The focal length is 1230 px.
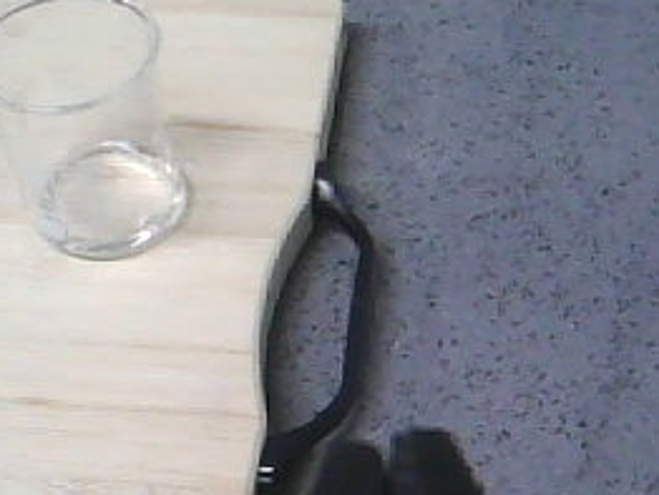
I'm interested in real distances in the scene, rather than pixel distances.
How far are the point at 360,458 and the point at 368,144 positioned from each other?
29.8cm

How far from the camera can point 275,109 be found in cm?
38.9

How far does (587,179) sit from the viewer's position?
38.7 centimetres

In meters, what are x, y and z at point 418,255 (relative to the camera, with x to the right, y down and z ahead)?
(0.027, 0.002, 0.370)

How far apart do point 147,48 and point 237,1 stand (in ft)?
0.338

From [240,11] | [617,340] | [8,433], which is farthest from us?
[240,11]

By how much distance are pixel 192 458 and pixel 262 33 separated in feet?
0.539

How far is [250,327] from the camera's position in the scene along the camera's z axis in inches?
13.06

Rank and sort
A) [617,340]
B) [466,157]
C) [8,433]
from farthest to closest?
1. [466,157]
2. [617,340]
3. [8,433]

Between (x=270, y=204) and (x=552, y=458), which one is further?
(x=270, y=204)

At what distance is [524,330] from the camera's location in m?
0.349

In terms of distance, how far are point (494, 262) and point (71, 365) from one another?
0.411 ft

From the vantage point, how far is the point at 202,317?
33.6cm

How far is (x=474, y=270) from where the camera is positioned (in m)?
0.364

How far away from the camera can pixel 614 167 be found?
1.280 feet

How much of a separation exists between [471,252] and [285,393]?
7.3 cm

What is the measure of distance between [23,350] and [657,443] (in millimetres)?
168

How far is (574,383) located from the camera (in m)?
0.336

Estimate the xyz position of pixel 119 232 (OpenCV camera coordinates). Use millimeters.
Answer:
(-60, -4, 354)

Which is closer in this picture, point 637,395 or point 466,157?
point 637,395

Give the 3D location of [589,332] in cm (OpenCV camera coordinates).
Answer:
(7.4, 2.4, 34.7)

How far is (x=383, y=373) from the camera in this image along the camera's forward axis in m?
0.342

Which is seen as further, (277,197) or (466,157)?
(466,157)
